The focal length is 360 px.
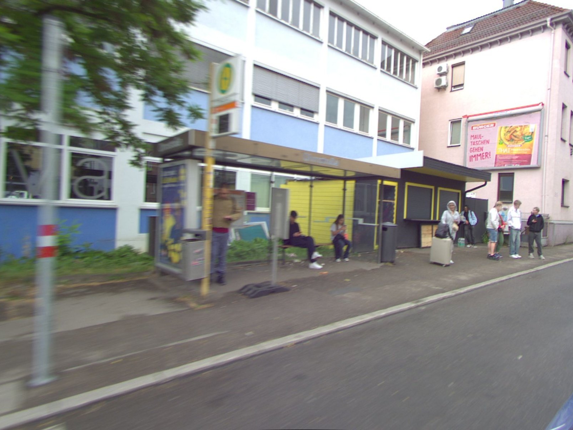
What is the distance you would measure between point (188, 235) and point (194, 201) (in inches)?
21.9

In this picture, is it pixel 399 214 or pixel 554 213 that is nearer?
pixel 399 214

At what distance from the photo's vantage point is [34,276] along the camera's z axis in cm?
632

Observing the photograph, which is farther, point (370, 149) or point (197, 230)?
point (370, 149)

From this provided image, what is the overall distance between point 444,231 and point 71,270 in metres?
8.74

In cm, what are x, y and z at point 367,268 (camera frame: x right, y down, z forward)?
(194, 122, 836)

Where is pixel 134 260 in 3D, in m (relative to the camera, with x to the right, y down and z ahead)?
(-3.48, 1.01, 8.35)

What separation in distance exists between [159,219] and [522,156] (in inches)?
706

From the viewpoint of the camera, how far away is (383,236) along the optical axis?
9193mm

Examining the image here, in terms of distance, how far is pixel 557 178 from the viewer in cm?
1627

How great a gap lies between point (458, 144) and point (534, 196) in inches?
195

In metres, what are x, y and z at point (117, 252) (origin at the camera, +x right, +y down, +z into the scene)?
(-4.23, 0.91, 9.19)

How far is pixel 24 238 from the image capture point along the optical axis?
322 inches

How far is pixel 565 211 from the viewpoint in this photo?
677 inches

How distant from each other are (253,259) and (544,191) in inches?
619

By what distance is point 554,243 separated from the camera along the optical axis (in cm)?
1626

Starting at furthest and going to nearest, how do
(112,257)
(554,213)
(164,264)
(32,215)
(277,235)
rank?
(554,213) > (32,215) > (112,257) > (164,264) > (277,235)

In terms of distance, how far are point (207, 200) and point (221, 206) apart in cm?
97

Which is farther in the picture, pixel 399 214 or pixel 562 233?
pixel 562 233

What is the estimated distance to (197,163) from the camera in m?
6.02

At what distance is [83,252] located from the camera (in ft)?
28.7

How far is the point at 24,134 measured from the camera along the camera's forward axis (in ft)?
22.4

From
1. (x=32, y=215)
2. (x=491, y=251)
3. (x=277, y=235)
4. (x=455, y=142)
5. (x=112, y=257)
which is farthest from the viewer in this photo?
(x=455, y=142)
